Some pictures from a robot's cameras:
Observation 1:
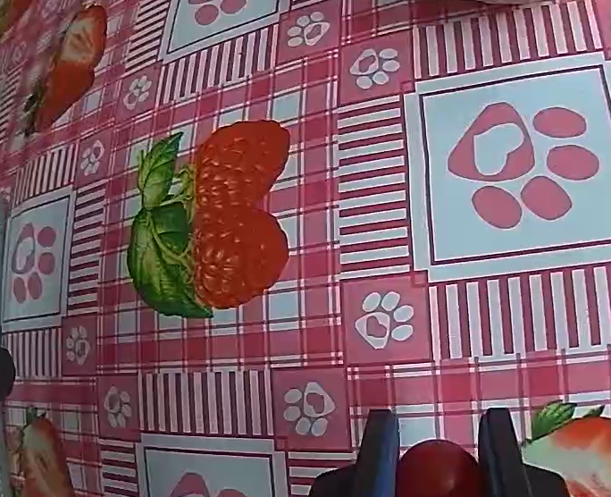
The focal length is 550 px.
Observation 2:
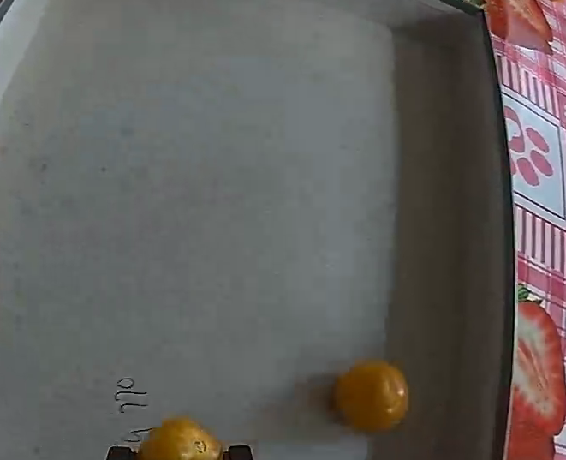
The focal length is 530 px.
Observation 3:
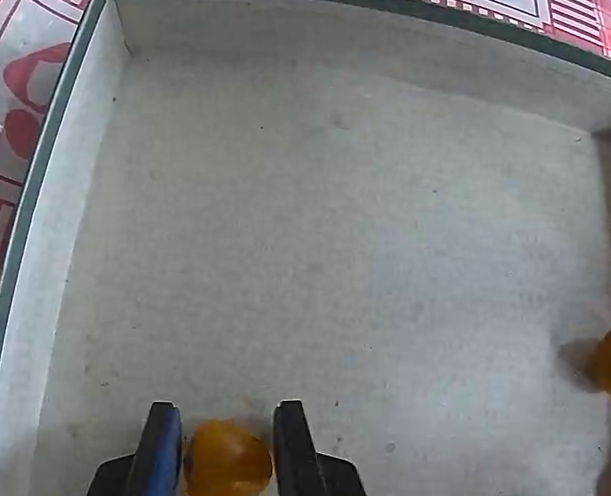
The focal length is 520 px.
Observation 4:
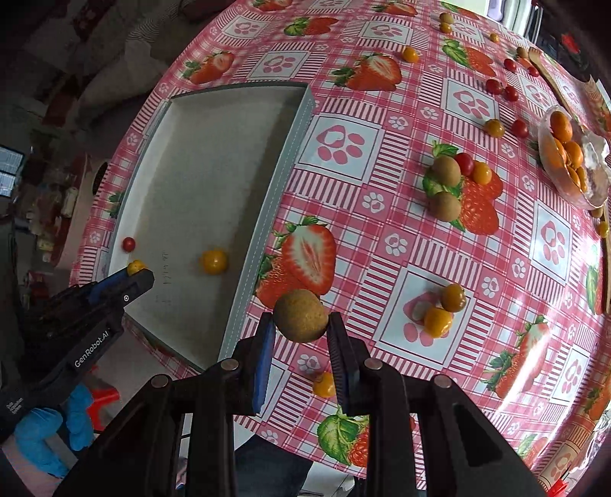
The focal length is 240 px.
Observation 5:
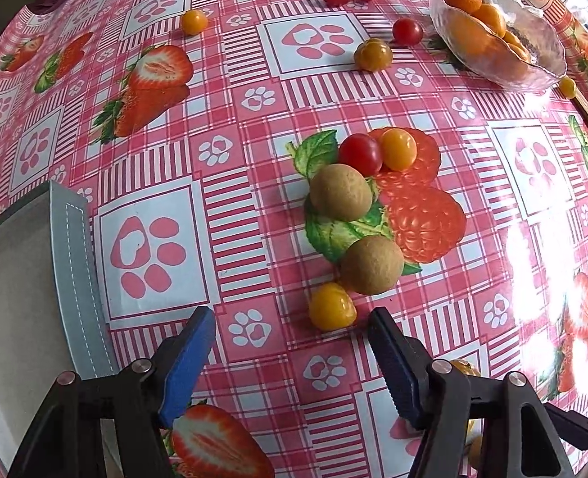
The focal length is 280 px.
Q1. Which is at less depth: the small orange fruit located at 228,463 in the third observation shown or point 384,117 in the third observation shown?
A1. I'd say the small orange fruit located at 228,463 in the third observation shown.

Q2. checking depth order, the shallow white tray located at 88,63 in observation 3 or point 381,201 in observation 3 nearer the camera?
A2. The shallow white tray located at 88,63 in observation 3.

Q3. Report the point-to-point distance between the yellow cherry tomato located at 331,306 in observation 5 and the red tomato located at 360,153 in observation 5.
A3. Around 2.7 inches, point to point.

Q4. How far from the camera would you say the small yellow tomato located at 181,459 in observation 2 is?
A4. About 4.1 inches from the camera.

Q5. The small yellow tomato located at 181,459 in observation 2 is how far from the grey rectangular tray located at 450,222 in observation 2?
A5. It comes to 6.3 inches.

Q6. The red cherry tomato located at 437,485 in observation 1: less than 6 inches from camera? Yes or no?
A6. Yes

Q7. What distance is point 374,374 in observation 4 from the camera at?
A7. Depth: 2.7 inches.

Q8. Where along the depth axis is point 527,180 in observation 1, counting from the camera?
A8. The depth is 6.4 inches.

